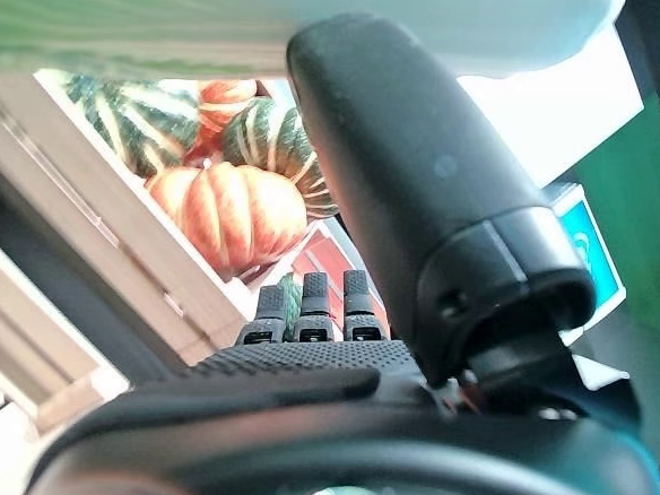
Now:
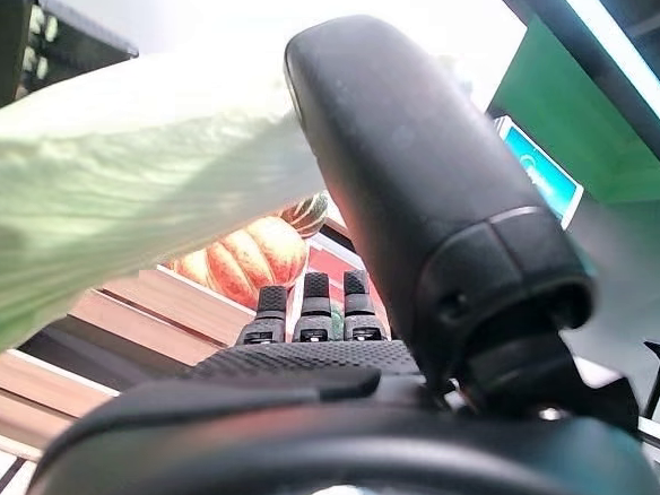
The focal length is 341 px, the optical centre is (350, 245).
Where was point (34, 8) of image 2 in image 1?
out of view
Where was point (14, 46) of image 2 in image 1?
out of view
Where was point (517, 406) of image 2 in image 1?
on the gripper
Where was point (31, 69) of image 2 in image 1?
out of view
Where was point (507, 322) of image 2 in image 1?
on the gripper
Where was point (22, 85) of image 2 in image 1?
out of view
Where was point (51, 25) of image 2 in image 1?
out of view
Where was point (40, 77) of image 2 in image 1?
out of view
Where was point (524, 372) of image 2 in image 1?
on the gripper
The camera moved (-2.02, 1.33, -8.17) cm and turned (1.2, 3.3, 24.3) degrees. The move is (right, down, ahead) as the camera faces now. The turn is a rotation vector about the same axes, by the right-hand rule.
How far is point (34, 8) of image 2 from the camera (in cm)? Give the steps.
Match in image 1: out of view, so can't triangulate
Depth by eye ~ 14.7 cm
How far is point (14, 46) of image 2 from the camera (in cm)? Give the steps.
Match in image 1: out of view, so can't triangulate
Depth by eye ~ 15.0 cm
